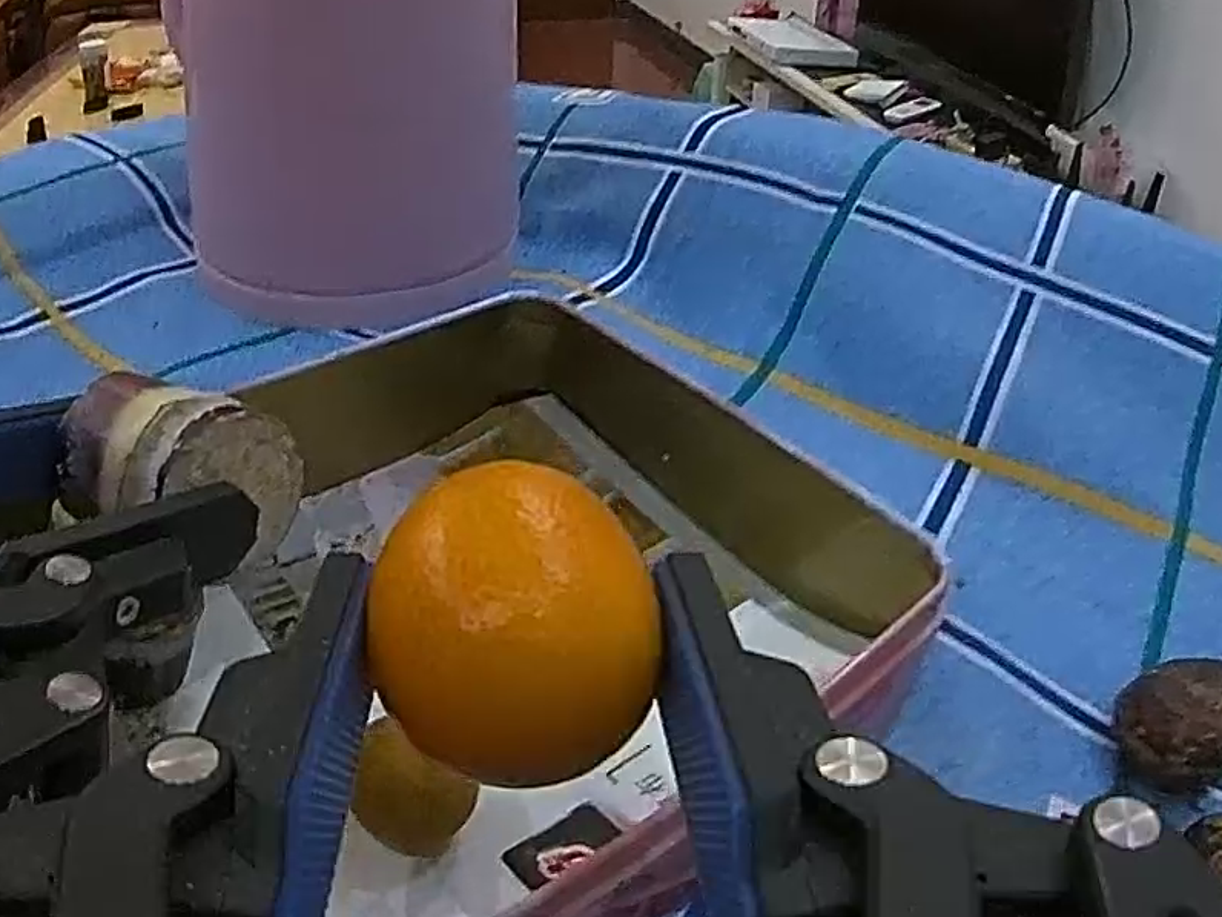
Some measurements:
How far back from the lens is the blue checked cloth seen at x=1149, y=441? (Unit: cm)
I'd estimate 25.8 centimetres.
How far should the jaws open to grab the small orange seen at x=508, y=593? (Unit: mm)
Something like 36 millimetres.
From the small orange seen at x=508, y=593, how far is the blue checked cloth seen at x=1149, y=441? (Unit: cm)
It comes to 26.1 centimetres.
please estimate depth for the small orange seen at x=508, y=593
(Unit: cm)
The camera is 10.4 centimetres from the small orange seen at x=508, y=593.
